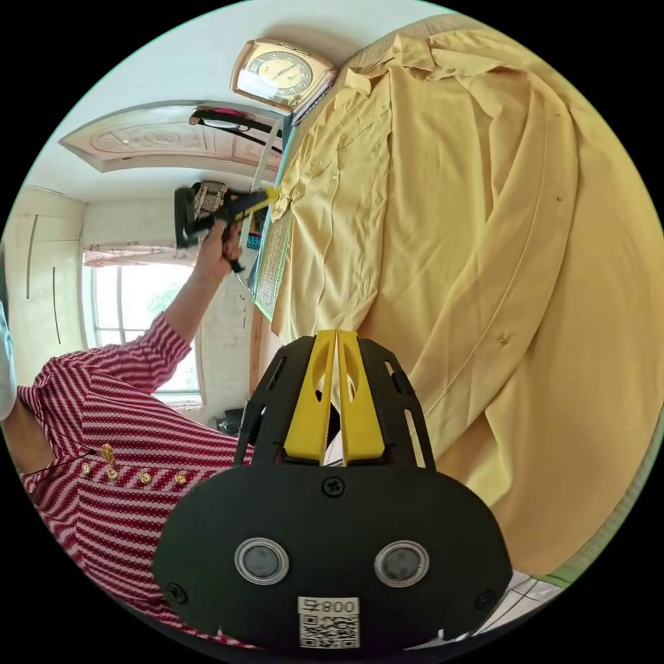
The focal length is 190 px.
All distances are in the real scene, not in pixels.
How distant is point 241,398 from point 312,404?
11.347ft

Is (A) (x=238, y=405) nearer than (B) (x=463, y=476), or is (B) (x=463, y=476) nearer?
(B) (x=463, y=476)

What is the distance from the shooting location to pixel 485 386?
11.2 centimetres

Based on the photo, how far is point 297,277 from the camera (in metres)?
0.38

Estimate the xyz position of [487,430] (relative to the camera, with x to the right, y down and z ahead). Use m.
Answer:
(0.111, 0.067, 0.104)

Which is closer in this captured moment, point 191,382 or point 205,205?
point 205,205

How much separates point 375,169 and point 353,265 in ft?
0.48

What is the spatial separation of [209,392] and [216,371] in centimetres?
39.8

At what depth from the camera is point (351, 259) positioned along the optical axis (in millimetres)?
246

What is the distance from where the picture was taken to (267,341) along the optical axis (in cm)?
272.5

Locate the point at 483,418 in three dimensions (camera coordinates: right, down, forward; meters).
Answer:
(0.108, 0.059, 0.109)

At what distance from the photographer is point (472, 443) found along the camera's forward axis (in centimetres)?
11.1

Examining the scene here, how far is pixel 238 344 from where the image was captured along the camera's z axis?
277.0cm

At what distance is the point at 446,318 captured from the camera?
0.451 ft

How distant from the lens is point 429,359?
0.15 m

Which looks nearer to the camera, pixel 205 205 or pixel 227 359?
pixel 205 205

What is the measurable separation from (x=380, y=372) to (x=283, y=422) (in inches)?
1.91

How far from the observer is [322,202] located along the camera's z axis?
1.045 ft

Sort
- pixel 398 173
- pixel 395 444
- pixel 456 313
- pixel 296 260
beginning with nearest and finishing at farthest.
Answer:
pixel 395 444, pixel 456 313, pixel 398 173, pixel 296 260

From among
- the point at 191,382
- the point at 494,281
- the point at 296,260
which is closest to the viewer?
the point at 494,281

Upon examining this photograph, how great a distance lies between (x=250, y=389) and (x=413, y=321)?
3.36m

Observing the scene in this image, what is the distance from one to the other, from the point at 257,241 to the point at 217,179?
84.2 cm

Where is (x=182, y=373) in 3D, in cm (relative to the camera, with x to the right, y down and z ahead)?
(-242.0, 57.2, 250.7)
